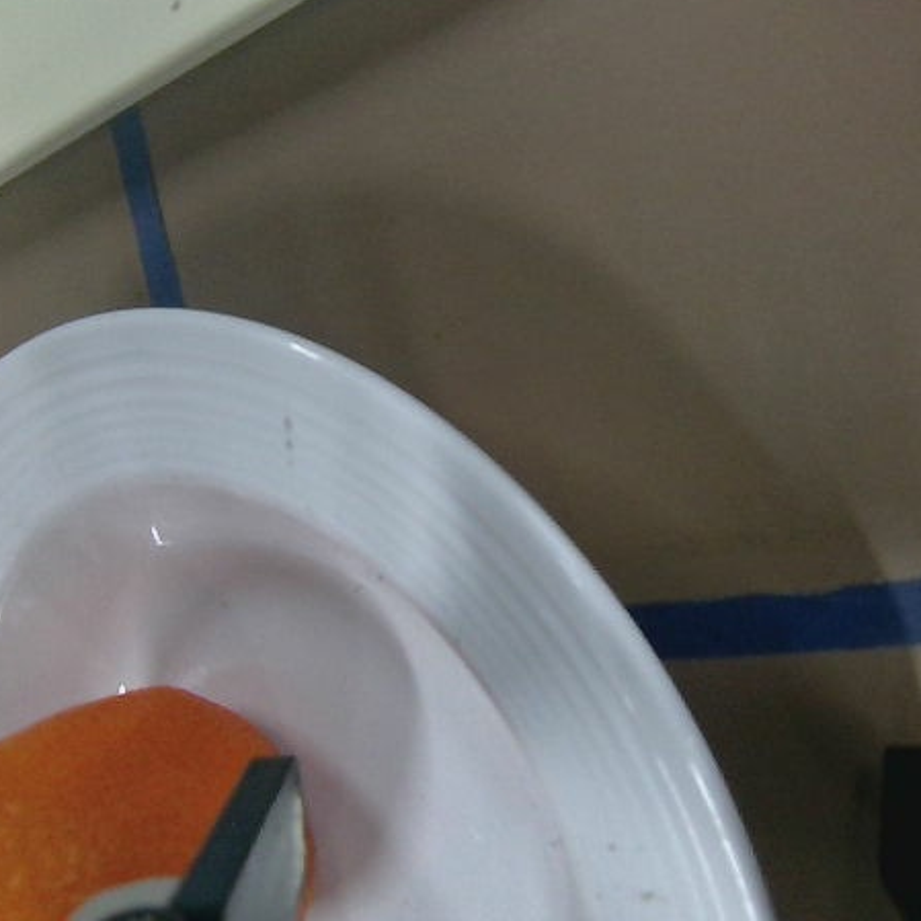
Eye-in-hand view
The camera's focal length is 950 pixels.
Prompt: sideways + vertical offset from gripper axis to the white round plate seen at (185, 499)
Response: The gripper should go 7.4 centimetres left and 4.2 centimetres up.

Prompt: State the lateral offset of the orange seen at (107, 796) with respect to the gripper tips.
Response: Something like 8.3 centimetres left.

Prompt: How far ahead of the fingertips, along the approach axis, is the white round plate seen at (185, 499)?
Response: It's 2.4 centimetres.

